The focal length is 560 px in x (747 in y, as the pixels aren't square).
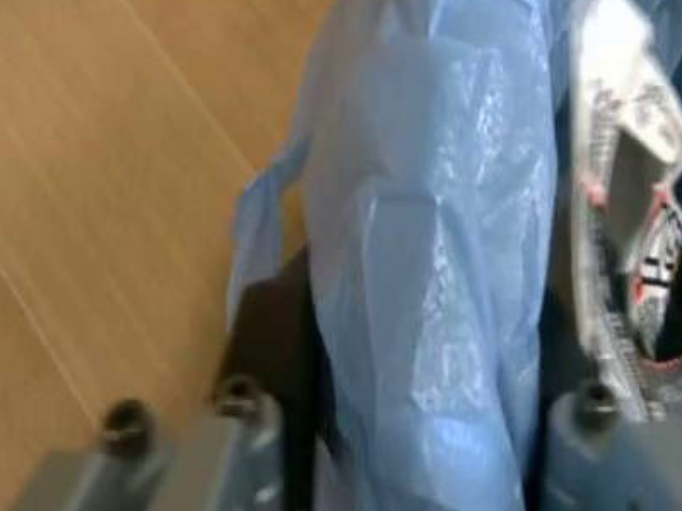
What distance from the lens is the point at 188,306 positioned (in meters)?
0.320

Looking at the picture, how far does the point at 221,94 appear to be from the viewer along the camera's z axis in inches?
14.42

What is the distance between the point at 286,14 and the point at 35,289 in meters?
0.210

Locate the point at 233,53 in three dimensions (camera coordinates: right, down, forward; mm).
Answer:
(-73, -102, 377)

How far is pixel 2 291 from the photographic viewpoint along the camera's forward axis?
1.019 ft

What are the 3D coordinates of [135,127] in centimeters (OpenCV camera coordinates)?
(-13.0, -6.1, 35.3)

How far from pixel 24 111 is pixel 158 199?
9.7 cm

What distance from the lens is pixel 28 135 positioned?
344 mm

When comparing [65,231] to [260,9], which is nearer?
[65,231]

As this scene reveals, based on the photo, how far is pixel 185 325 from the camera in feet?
1.038

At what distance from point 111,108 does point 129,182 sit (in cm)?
4.3

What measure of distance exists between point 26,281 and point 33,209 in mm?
35

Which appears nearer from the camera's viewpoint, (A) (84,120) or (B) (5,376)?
(B) (5,376)

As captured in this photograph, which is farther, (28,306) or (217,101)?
(217,101)

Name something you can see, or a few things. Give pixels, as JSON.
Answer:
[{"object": "bag", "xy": [428, 296]}, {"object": "bin", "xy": [438, 260]}]

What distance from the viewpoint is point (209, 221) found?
338 mm

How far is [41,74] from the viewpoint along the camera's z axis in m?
0.359

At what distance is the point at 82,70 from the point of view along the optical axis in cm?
36.3
